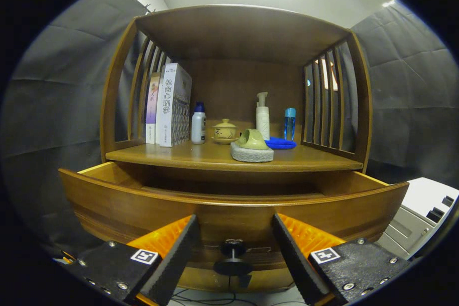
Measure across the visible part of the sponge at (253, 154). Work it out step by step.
Real size ≈ 7.5 cm
Edge pixels: (231, 150), (273, 158)
Size in pixels = √((273 - 231)² + (158 - 150)²) = 43 px
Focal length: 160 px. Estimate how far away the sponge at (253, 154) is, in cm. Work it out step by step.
Depth = focal length × real size / size in pixels = 160 × 7.5 / 43 = 27.9 cm
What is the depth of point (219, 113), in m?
0.583
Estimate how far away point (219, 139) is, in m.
0.476
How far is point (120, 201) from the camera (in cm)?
14.4
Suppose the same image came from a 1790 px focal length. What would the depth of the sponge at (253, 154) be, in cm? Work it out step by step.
Depth = focal length × real size / size in pixels = 1790 × 7.5 / 43 = 312.2 cm
